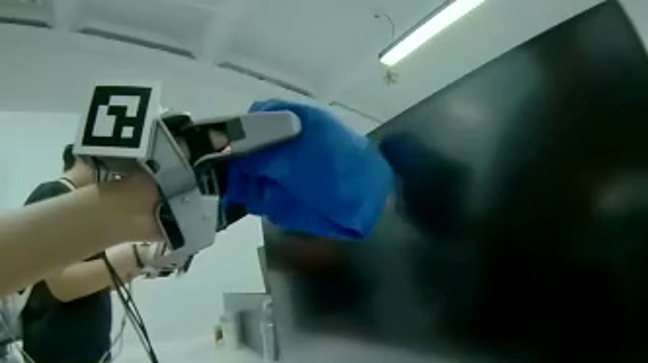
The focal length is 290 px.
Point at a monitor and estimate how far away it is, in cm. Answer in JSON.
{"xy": [531, 268], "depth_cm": 19.7}
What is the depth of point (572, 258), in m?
0.173
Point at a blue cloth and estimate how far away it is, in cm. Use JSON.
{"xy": [328, 180], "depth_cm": 27.0}
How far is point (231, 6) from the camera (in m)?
2.121
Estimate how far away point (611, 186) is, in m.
0.150
